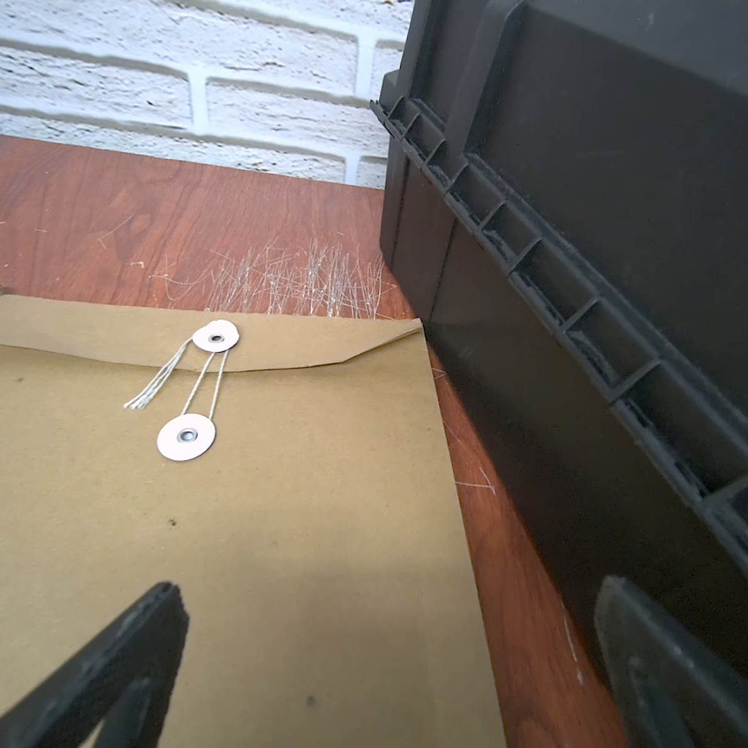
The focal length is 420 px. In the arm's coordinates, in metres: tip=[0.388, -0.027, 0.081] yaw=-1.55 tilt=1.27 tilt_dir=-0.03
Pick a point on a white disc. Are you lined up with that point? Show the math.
White disc: at (188, 434)
Going straight down, the gripper lands at: (364, 673)
Error right in the image ≈ -0.083 m
Error up in the image ≈ 0.080 m
Image right, in the arm's axes = (cos(yaw), sin(yaw)) = (cos(-1.55), sin(-1.55)) = (0.021, -1.000)
Image up, in the arm's axes = (-sin(yaw), cos(yaw)) = (1.000, 0.021)
Move = error right * image right + error up * image up = -0.083 * (0.021, -1.000) + 0.080 * (1.000, 0.021) = (0.078, 0.085) m
New position = tip + move = (0.388, -0.027) + (0.078, 0.085) = (0.466, 0.058) m
Distance to move = sqrt(0.078^2 + 0.085^2) = 0.115 m
Lined up (within 0.02 m)? 0.115 >= 0.02, so no
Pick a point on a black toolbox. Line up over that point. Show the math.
Black toolbox: at (699, 206)
Going straight down, the gripper lands at: (364, 673)
Error right in the image ≈ 0.062 m
Error up in the image ≈ 0.067 m
Image right, in the arm's axes = (cos(yaw), sin(yaw)) = (cos(-1.55), sin(-1.55)) = (0.021, -1.000)
Image up, in the arm's axes = (-sin(yaw), cos(yaw)) = (1.000, 0.021)
Move = error right * image right + error up * image up = 0.062 * (0.021, -1.000) + 0.067 * (1.000, 0.021) = (0.068, -0.061) m
New position = tip + move = (0.388, -0.027) + (0.068, -0.061) = (0.456, -0.088) m
Distance to move = sqrt(0.068^2 + (-0.061)^2) = 0.091 m
Lined up already (within 0.02 m)? 0.091 >= 0.02, so no
